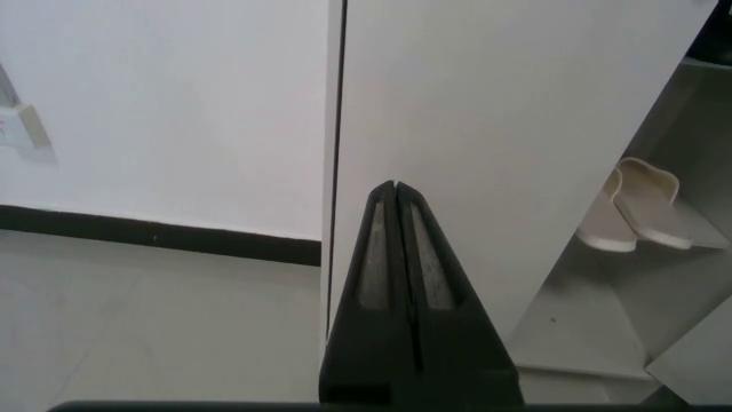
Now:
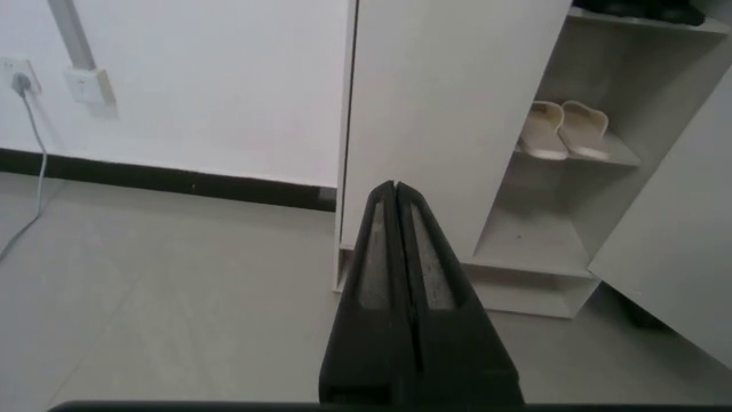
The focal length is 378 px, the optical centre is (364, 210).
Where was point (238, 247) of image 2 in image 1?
[204, 321]
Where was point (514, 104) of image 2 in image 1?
[572, 191]
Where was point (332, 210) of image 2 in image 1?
[318, 263]
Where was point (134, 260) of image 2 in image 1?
[72, 342]
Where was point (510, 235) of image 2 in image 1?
[542, 317]
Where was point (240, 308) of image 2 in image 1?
hidden
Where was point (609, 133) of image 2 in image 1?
[679, 200]
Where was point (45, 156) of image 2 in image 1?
out of view
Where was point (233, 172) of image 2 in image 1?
[201, 223]
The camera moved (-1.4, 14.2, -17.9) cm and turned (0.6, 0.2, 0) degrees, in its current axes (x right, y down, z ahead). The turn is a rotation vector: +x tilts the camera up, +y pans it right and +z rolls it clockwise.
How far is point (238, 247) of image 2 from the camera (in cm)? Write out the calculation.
Match in image 1: (204, 321)
Lens distortion: small
Corrected for the turn = (204, 321) rotated by (-0.6, -0.2, 0) degrees = (202, 325)
Parallax in y = 325 - 247 = 78 px
Pixels from centre = 325 - 210 = 115 px
Depth = (focal length * move down - pixels from centre * move ahead) / parallax = (378 * 14.2 - 115 * (-17.9)) / 78 = (5367.6 - (-2058.5)) / 78 = 7426.1 / 78 = 95.2 cm
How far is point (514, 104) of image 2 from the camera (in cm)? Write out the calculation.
Match in image 1: (572, 191)
Lens distortion: small
Corrected for the turn = (572, 191) rotated by (-0.6, -0.2, 0) degrees = (570, 195)
Parallax in y = 195 - 104 = 91 px
Pixels from centre = 195 - 210 = -15 px
Depth = (focal length * move down - pixels from centre * move ahead) / parallax = (378 * 14.2 - (-15) * (-17.9)) / 91 = (5367.6 - 268.5) / 91 = 5099.1 / 91 = 56.0 cm
